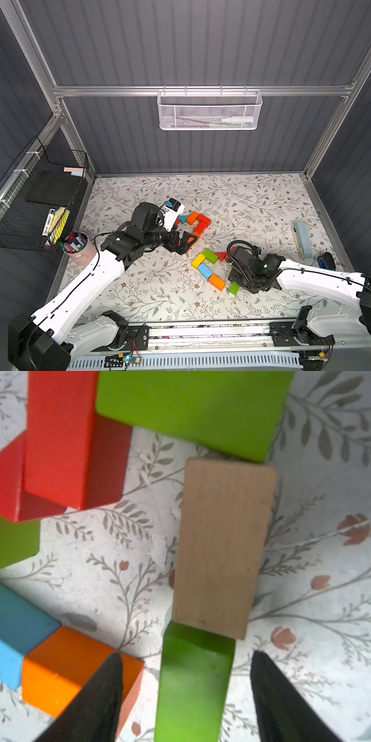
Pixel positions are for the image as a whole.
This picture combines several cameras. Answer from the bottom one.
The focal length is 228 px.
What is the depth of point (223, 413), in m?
0.070
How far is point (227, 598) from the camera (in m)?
0.084
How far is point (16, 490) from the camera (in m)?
0.100
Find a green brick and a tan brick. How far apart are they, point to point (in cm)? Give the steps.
Green brick: pixel (192, 687), depth ≈ 9.6 cm
Tan brick: pixel (220, 547), depth ≈ 8.1 cm
Difference across the image ≈ 5.7 cm
Depth difference = 9.6 - 8.1 = 1.5 cm
Distance = √(difference across the image² + depth difference²) = √(5.7² + 1.5²) = 5.9 cm
